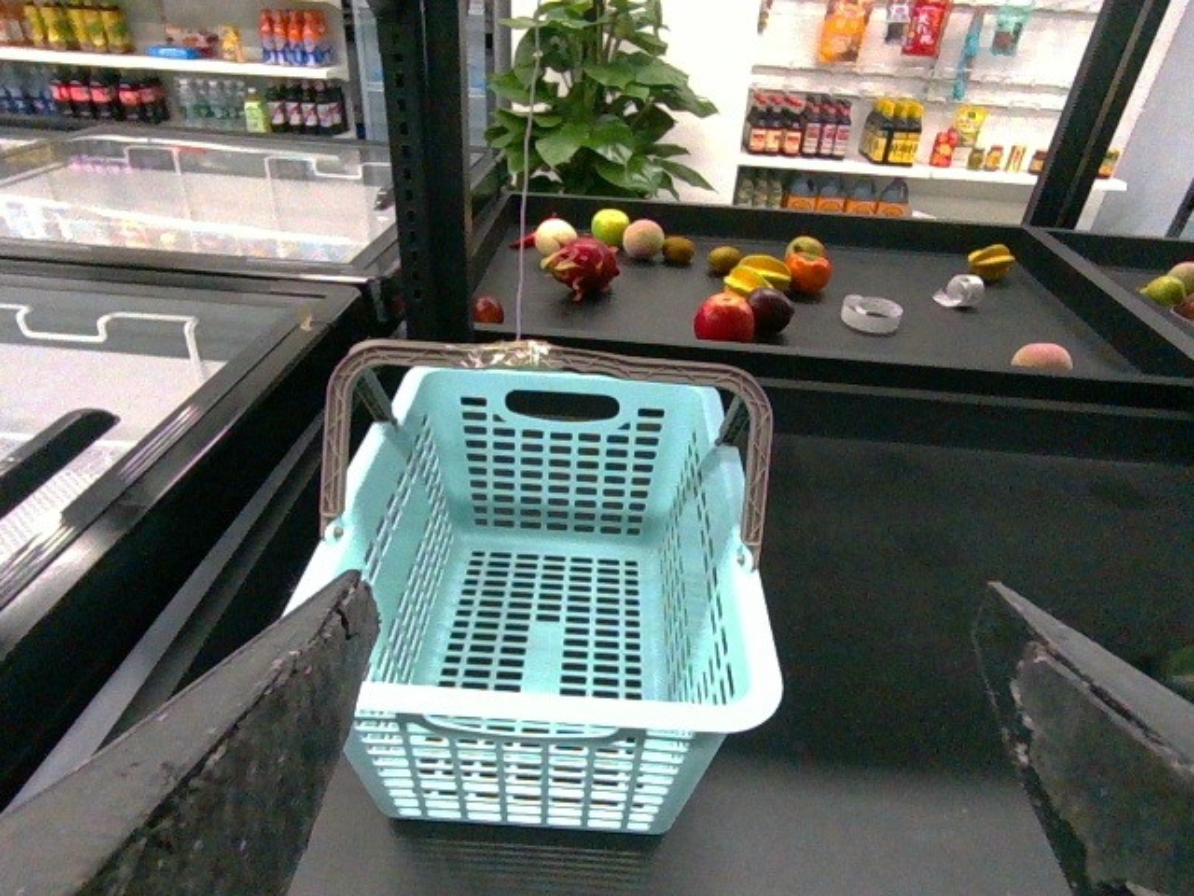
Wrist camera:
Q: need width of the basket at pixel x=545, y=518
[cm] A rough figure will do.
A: 28 cm
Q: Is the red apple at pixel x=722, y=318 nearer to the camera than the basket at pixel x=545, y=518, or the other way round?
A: the basket
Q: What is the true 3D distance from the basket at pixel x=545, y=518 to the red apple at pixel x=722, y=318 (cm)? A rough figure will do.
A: 56 cm
